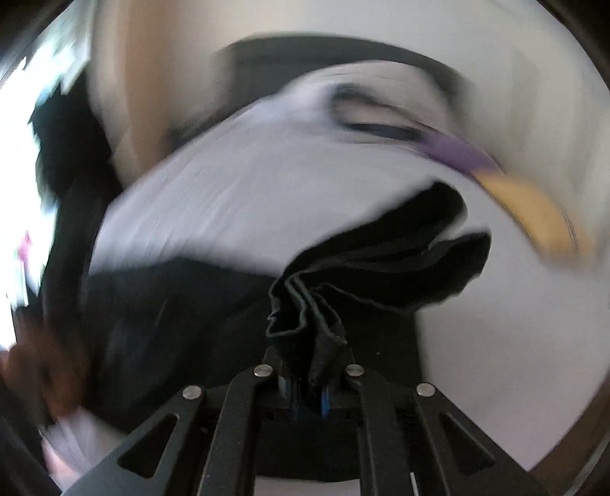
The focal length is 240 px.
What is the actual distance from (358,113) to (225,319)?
2.991 feet

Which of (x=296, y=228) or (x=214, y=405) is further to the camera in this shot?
(x=296, y=228)

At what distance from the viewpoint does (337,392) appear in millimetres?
77

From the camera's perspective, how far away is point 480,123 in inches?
57.10

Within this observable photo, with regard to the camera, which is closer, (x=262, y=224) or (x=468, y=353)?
(x=468, y=353)

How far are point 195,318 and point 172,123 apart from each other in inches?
82.82

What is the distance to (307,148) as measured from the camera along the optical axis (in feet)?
2.426

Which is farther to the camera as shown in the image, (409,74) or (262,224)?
(409,74)

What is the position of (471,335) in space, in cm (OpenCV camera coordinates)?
(21.0, 9.0, 23.0)

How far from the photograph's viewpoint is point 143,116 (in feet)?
3.819

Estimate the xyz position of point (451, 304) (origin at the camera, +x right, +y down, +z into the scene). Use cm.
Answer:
(19.9, 5.5, 26.8)

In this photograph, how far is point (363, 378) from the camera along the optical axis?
0.262 feet

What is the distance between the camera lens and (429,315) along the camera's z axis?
256 millimetres

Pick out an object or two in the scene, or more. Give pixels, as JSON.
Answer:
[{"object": "cloth", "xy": [400, 260]}]

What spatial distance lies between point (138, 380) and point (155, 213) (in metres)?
0.366

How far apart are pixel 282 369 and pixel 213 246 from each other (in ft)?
0.983

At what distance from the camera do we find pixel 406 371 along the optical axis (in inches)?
7.97

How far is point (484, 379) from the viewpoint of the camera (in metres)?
0.184
